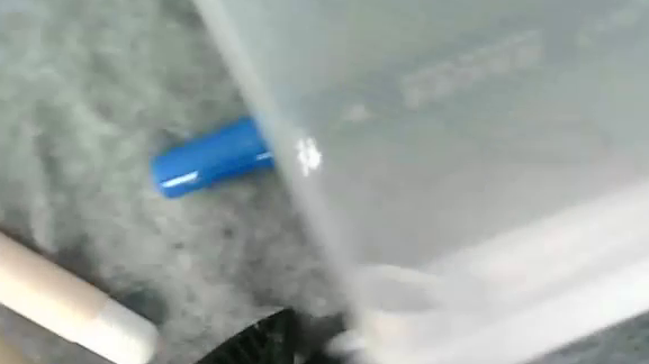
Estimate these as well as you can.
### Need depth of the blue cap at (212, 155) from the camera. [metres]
Roughly 0.111 m.

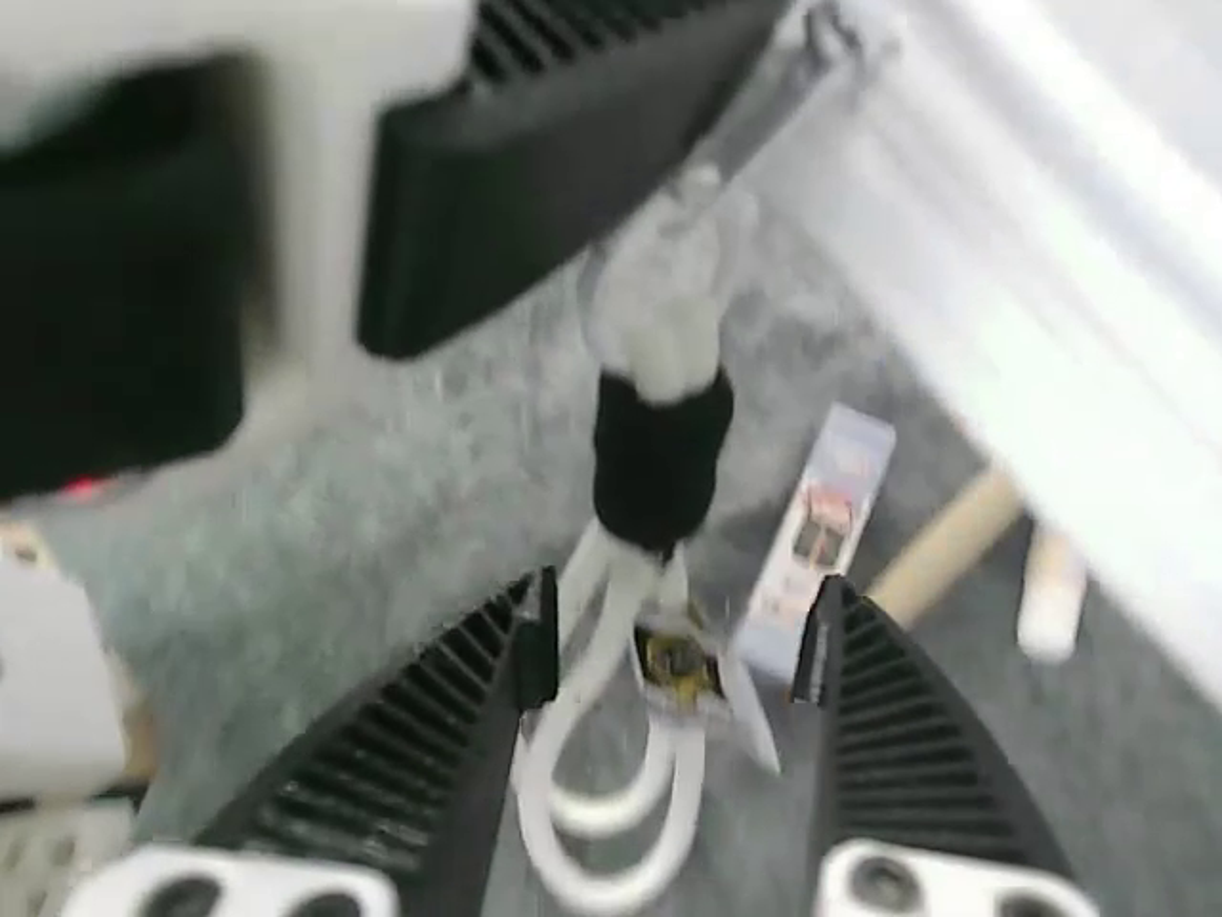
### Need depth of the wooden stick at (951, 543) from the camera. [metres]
Roughly 0.190 m.

